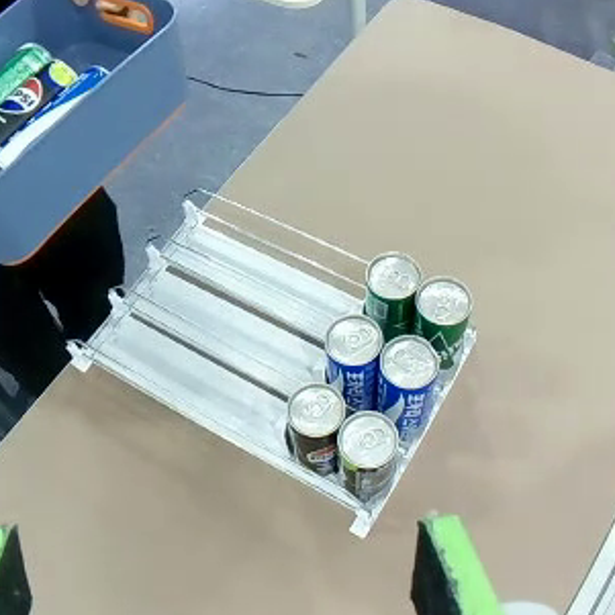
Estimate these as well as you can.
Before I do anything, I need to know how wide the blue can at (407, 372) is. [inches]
Around 1.9 inches, I'd say.

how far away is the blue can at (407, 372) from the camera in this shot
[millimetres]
I'd estimate 615 millimetres.

